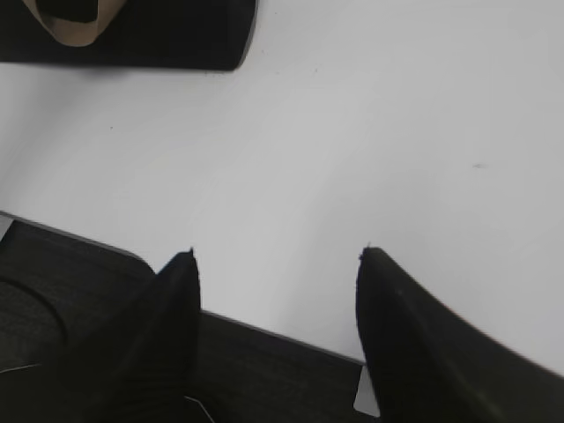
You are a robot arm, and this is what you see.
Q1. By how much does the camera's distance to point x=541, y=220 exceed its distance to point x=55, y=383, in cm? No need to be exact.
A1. 28 cm

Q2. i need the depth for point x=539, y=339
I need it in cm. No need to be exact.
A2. 31 cm

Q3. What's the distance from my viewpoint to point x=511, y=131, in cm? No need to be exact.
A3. 38 cm

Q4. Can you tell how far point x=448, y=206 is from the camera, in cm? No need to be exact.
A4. 35 cm

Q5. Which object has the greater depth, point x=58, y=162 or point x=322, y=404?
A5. Point x=322, y=404

